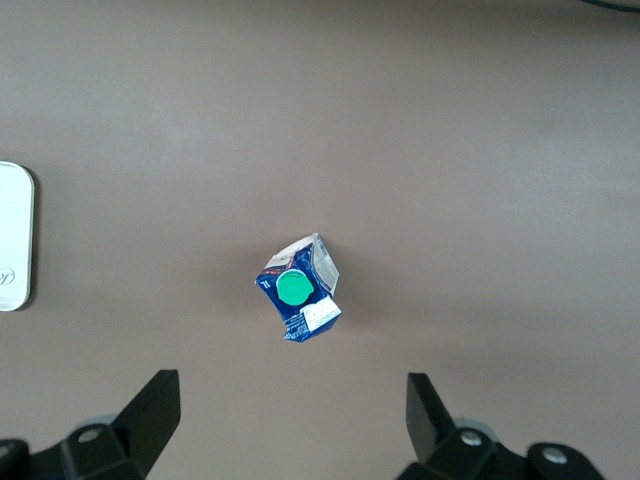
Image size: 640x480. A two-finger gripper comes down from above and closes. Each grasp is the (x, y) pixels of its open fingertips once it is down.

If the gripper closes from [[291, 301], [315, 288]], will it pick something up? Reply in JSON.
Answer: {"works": false, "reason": "too_narrow"}

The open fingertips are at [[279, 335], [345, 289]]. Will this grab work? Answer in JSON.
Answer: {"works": true}

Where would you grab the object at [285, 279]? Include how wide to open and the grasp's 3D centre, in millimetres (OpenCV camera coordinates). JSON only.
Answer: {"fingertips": [[273, 312], [333, 276]], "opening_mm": 72, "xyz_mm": [-20, 55, 399]}

